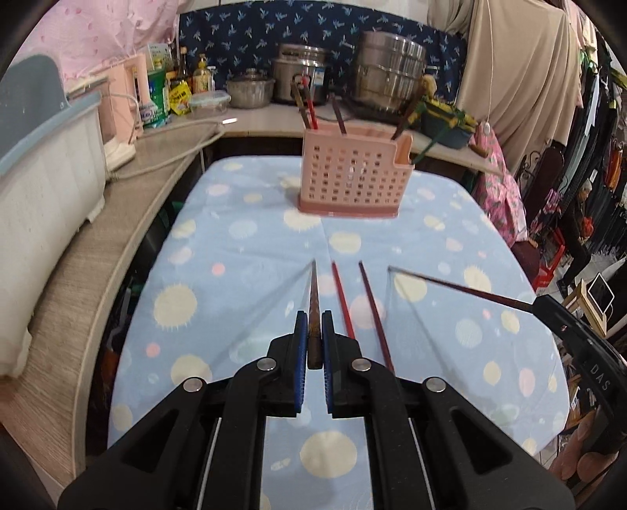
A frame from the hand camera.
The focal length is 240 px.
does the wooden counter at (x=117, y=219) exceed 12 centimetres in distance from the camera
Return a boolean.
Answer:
true
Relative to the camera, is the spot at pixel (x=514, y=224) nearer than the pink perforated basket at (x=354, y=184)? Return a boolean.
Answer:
false
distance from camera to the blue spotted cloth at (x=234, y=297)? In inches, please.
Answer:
Depth: 11.1 inches.
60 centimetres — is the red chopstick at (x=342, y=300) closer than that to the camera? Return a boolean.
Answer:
true
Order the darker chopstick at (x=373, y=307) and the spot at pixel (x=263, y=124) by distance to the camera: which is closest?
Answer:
I'd say the darker chopstick at (x=373, y=307).
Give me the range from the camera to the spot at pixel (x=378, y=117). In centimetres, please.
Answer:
Estimated at 76.8 centimetres.
